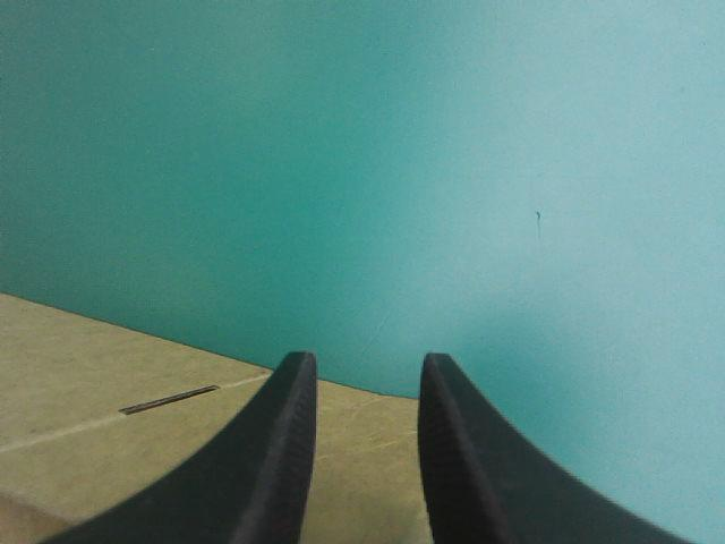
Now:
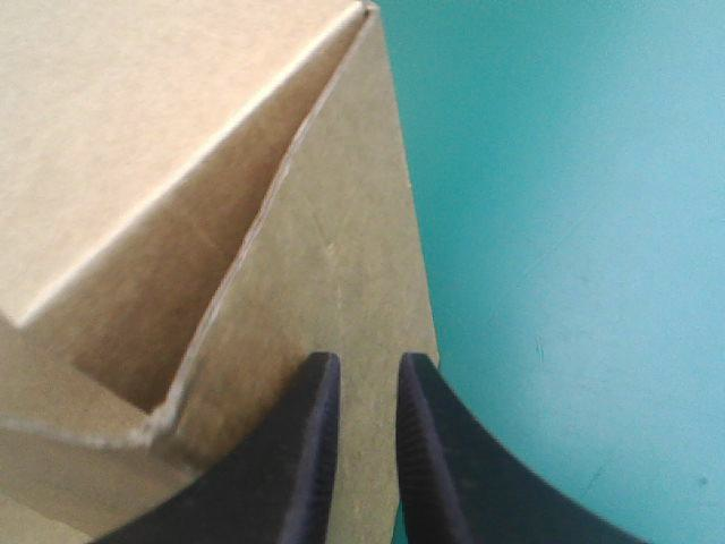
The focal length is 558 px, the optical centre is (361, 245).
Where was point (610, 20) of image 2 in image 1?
[393, 132]
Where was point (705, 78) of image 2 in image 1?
[476, 201]
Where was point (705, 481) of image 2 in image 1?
out of view
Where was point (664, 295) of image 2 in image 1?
hidden
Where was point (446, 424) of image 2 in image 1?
on the gripper
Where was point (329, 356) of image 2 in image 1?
on the gripper
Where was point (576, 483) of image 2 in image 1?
out of view
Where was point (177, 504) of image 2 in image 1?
on the gripper
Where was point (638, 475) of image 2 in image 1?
out of view
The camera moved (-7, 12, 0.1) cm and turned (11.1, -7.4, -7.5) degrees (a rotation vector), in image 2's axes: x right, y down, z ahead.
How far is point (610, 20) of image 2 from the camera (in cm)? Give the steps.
In image 1: (393, 132)
Lens distortion: small
With the camera's turn undone = (393, 132) rotated by (-11.1, 7.4, 7.5) degrees = (472, 250)
Shift in y = 250 − 20 = 230 px
Pixels from centre = 250 − 245 = 5 px
Depth = (focal length × move down − pixels from centre × move ahead) ÷ shift = (558 × 12 − 5 × 0.1) ÷ 230 = (6696 − 0.5) ÷ 230 = 6695.5 ÷ 230 = 29.1 cm
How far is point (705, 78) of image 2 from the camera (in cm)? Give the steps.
In image 1: (476, 201)
Lens distortion: small
With the camera's turn undone = (476, 201) rotated by (-11.1, 7.4, 7.5) degrees = (552, 331)
Shift in y = 331 − 78 = 253 px
Pixels from centre = 331 − 245 = 86 px
Depth = (focal length × move down − pixels from centre × move ahead) ÷ shift = (558 × 12 − 86 × 0.1) ÷ 253 = (6696 − 8.6) ÷ 253 = 6687.4 ÷ 253 = 26.4 cm
